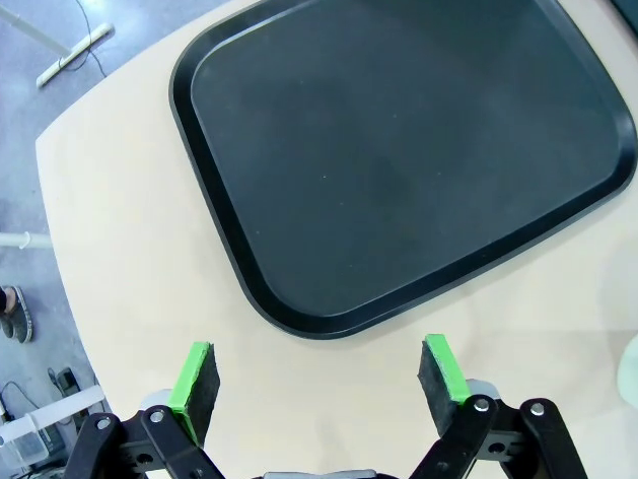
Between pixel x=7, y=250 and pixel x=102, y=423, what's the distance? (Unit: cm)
About 193.3 cm, straight-line.
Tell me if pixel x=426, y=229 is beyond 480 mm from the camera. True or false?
false
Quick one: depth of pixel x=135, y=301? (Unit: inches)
Estimated at 10.6 in.
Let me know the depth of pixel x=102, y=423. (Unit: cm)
Depth: 8.1 cm.
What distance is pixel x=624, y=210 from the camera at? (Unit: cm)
About 22.5 cm from the camera.
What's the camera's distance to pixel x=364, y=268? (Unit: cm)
Roughly 24.6 cm from the viewpoint.
